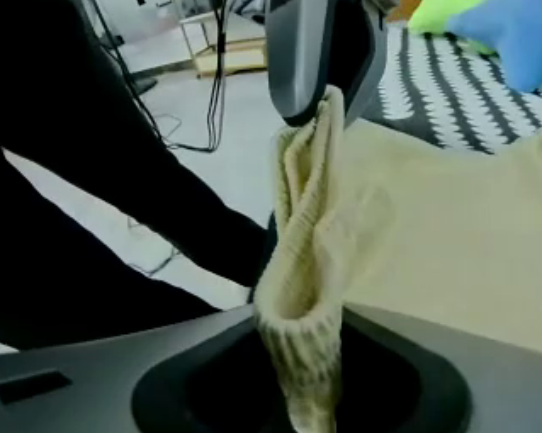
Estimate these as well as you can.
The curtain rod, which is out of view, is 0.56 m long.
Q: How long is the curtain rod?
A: 0.56 m
Q: I want to know how far point (417, 61) is from the camera.
A: ~42.6 centimeters
Q: I'm checking: point (163, 95) further than 400 centimeters from the camera? Reply YES or NO.
A: NO
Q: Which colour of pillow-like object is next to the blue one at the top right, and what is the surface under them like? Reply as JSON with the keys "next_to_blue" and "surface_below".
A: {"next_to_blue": "lime green", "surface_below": "black and white patterned fabric"}
Q: Depth-wise, which is further back, the spot at (507, 235) or point (432, 48)?
A: point (432, 48)
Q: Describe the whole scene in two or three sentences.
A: A gripper is at a pale yellow piece of ribbed cloth in an indoor room. Dark shapes that look like someone's legs are on the left, with cables and a light floor behind them. At the top right, green and blue soft objects rest on a black and white patterned fabric.
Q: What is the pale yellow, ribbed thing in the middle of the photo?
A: It is a piece of fabric, possibly part of a garment, with a ribbed edge.
Q: the depth at point (298, 112)?
A: ~11.0 centimeters
